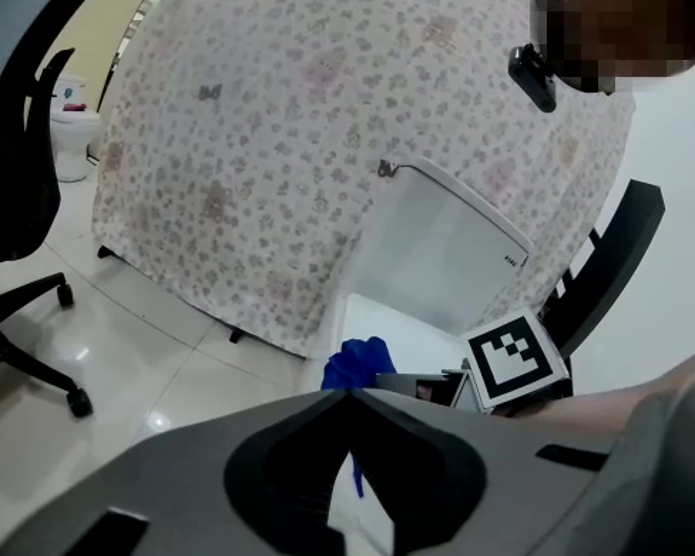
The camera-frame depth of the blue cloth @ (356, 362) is 24.7cm.
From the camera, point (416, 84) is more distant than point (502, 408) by 30.5cm.
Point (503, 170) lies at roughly 51.2cm from the camera.
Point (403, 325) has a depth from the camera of 39.8cm.
